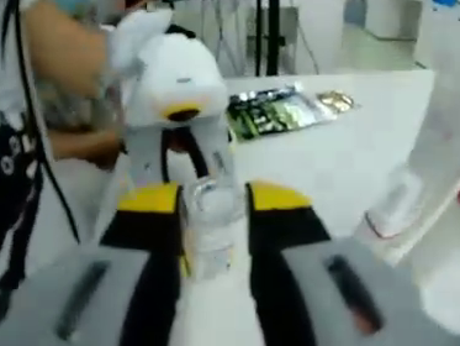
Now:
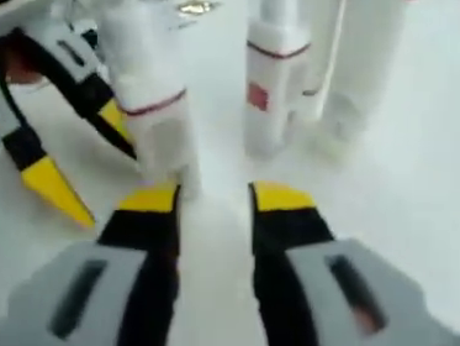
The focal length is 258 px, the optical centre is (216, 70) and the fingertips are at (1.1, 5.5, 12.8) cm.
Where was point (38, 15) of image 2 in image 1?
[203, 123]
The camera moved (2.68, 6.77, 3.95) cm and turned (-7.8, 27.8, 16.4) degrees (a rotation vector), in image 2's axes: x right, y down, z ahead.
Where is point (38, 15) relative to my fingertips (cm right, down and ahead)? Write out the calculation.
Same point in image 1: (203, 123)
Lens distortion: too large to triangulate
Depth: about 14.5 cm
Right of the camera: about -12.3 cm
Down from the camera: about -3.8 cm
Offset = (right, down, depth) - fingertips = (-12.3, -3.8, 14.5) - (1.1, 5.5, 12.8) = (-13.4, -9.3, 1.7) cm
Between the fingers? no
